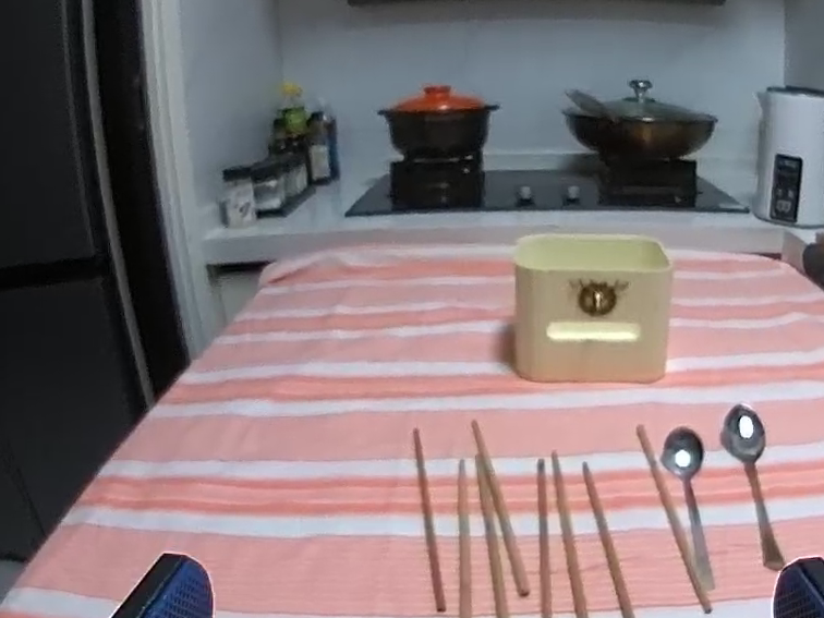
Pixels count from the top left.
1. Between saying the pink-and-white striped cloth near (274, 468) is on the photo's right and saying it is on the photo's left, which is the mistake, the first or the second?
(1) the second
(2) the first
2
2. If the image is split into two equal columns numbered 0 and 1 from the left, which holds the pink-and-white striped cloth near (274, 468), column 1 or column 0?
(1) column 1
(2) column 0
2
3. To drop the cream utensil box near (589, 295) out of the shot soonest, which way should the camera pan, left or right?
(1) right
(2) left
2
